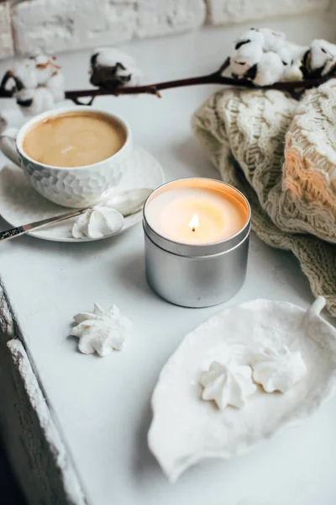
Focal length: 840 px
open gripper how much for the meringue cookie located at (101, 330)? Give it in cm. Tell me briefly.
It measures about 4.3 centimetres.
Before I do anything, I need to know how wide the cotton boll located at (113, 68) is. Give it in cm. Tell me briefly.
4.7 centimetres wide.
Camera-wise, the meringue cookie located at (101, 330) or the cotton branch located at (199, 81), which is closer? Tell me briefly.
The meringue cookie is the nearer one.
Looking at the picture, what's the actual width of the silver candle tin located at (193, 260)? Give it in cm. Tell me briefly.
Somewhere near 7.6 centimetres.
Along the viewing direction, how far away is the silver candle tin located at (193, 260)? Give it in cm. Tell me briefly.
Approximately 59.5 centimetres.
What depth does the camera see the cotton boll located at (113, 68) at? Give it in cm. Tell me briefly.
Its depth is about 74.7 centimetres.
